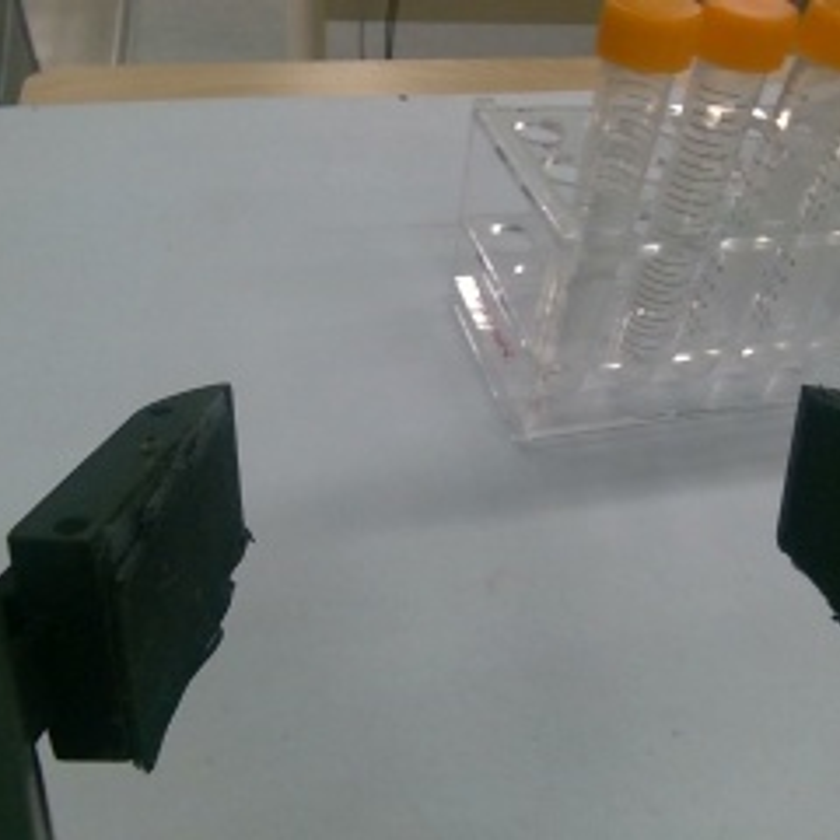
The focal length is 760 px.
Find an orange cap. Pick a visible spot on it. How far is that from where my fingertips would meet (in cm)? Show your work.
Where the fingertips would meet: pixel (500, 433), depth ≈ 11.2 cm
Orange cap: pixel (652, 54), depth ≈ 15.6 cm
Forward = object depth - fingertip depth = 15.6 - 11.2 = 4.4 cm
Right of the fingertips ≈ 3.5 cm
Down from the fingertips ≈ -7.7 cm
Straight-line distance = √(forward² + right² + down²) = √(4.4² + 3.5² + (-7.7)²) = 9.5 cm
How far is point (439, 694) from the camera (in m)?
0.174
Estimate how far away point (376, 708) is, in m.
0.170
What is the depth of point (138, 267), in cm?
27.8
